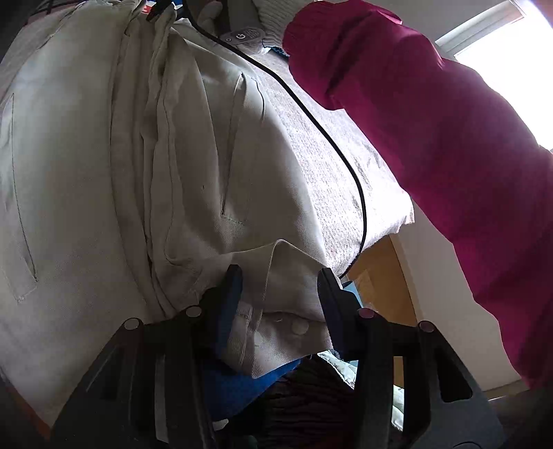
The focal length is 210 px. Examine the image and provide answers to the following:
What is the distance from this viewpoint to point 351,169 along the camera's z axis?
0.328 meters

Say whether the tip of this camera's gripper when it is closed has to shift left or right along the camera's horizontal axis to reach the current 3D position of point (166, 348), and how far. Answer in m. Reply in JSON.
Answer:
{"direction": "left", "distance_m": 0.040}

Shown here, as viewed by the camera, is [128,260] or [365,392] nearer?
[365,392]

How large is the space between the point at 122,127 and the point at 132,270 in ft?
0.351

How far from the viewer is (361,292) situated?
30.30 inches

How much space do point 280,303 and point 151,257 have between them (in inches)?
3.55

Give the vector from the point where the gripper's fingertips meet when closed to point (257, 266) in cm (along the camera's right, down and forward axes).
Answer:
(-1.2, -0.5, 0.2)

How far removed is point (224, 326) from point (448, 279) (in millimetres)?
1305

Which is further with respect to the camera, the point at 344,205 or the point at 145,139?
the point at 344,205

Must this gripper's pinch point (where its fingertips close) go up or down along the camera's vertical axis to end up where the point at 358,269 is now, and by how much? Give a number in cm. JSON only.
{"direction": "down", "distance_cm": 16.8}

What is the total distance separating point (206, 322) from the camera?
0.077 meters

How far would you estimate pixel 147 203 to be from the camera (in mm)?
119

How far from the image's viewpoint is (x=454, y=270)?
0.850 metres

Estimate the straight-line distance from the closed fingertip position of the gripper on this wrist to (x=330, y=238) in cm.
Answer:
10.6

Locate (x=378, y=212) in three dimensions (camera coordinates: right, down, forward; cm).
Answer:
(17.5, -1.2, 34.2)

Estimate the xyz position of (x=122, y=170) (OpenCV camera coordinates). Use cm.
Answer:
(-10.6, -3.3, 11.5)

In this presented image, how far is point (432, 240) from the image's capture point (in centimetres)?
93.3

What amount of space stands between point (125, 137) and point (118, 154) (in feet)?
0.054

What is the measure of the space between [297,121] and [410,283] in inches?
47.65

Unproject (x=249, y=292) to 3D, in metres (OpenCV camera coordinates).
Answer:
(-0.018, 0.046, 0.131)

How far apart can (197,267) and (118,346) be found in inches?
2.95

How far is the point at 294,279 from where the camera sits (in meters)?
0.144

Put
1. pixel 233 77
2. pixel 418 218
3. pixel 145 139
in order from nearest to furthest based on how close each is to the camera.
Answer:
pixel 145 139
pixel 233 77
pixel 418 218

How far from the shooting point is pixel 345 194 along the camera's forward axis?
0.283 meters

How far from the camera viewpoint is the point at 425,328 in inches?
2.56

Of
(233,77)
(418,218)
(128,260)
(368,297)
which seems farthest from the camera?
(418,218)

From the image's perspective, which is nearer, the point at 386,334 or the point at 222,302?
the point at 386,334
